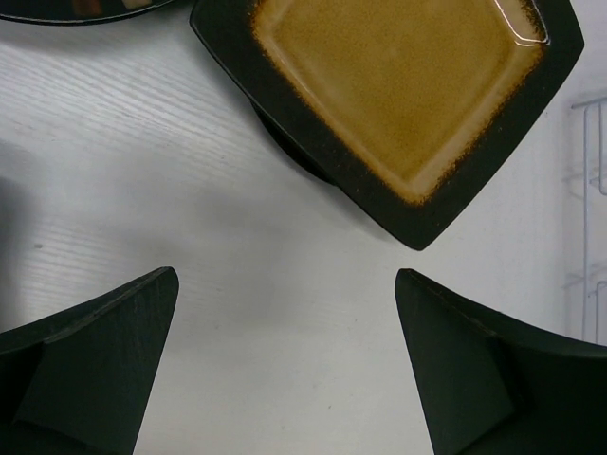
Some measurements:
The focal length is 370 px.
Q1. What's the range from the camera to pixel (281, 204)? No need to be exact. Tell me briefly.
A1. Depth: 244 millimeters.

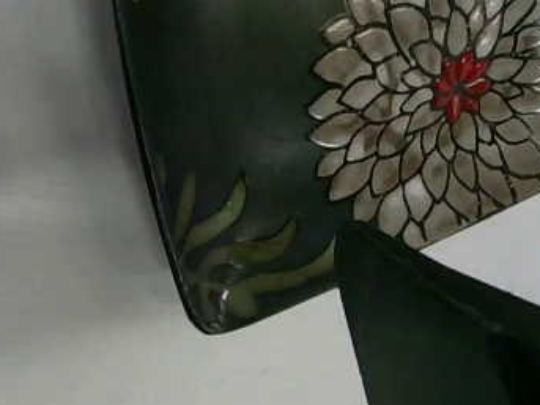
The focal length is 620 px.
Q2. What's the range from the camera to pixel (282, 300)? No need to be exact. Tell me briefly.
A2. Depth: 224 millimeters.

